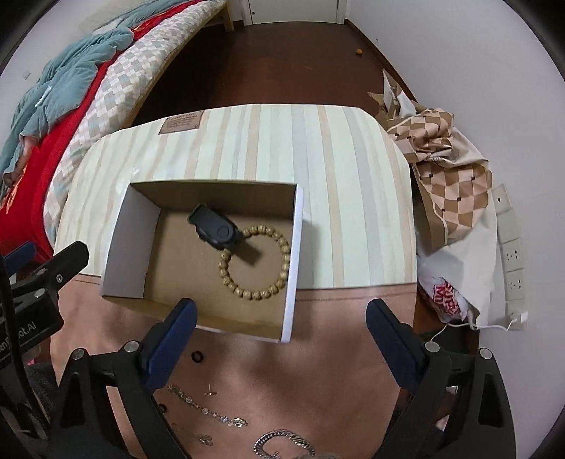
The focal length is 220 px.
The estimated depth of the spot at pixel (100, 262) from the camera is 23 centimeters.
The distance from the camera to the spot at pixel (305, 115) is 28 centimeters.
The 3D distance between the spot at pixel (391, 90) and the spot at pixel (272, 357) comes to 85 centimeters.
